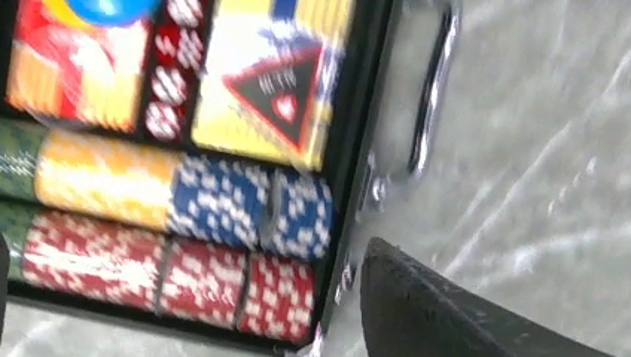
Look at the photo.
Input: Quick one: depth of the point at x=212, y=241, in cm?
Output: I'd say 32.5 centimetres.
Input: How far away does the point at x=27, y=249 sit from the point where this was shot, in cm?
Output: 30.5 centimetres from the camera.
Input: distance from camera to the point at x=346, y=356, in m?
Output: Its depth is about 0.375 metres.
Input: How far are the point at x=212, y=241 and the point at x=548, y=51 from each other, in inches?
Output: It comes to 7.9 inches.
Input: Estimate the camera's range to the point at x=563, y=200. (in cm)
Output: Its depth is about 37.0 centimetres.
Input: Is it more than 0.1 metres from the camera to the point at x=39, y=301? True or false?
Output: true
